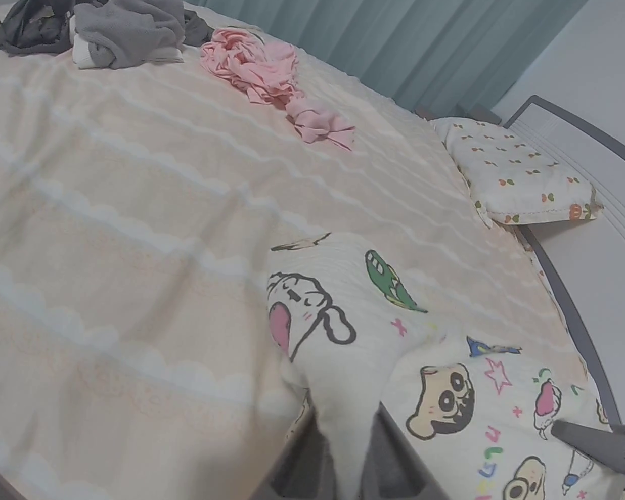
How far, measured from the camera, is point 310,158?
1.092ft

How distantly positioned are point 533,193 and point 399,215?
20.09 inches

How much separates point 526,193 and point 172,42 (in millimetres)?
845

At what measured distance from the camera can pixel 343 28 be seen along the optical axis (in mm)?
1097

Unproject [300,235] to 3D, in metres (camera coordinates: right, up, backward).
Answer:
(-0.011, 0.013, -0.235)

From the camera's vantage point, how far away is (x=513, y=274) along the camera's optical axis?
434mm

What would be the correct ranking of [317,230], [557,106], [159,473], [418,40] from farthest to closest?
[418,40], [557,106], [317,230], [159,473]

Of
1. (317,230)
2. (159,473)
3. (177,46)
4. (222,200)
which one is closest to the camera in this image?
(159,473)

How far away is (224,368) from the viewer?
0.133 metres

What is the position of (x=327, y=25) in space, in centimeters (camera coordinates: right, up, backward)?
(4.5, 114.4, -109.4)

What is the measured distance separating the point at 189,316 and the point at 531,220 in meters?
0.776

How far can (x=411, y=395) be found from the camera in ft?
0.313

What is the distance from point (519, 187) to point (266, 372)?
2.435 ft

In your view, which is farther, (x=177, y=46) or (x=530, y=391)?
(x=177, y=46)

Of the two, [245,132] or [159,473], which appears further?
[245,132]

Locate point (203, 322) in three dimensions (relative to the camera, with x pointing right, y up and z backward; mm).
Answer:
(-65, -42, -146)

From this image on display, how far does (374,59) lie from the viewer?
118.8cm

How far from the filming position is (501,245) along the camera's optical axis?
50.5cm

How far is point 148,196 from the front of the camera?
0.187 meters

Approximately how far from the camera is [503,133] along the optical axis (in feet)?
2.793

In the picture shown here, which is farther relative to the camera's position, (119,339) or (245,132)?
(245,132)

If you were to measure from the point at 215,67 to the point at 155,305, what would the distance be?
430 millimetres

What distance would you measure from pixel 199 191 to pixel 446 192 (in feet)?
1.611
